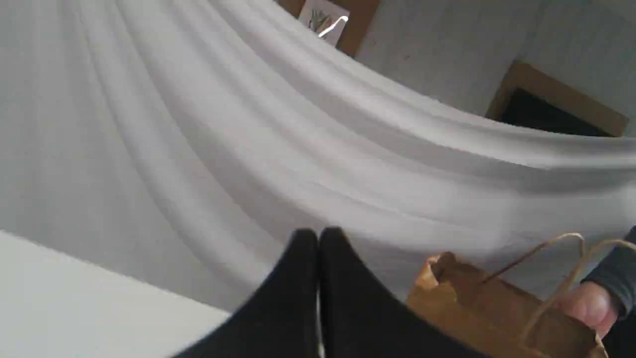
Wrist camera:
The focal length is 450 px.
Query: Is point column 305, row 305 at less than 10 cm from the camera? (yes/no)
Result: yes
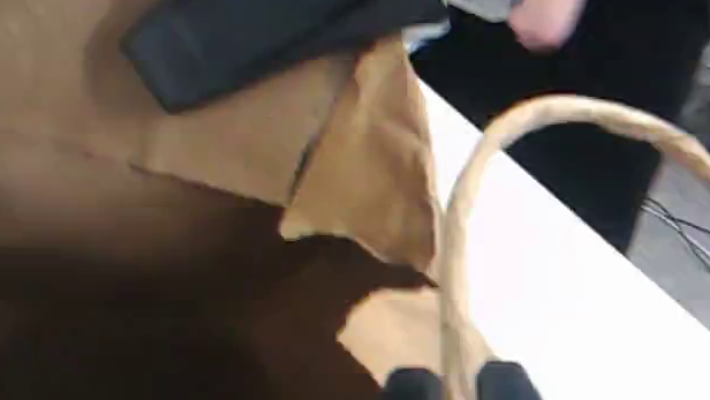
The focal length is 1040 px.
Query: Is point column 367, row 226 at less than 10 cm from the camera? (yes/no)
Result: no
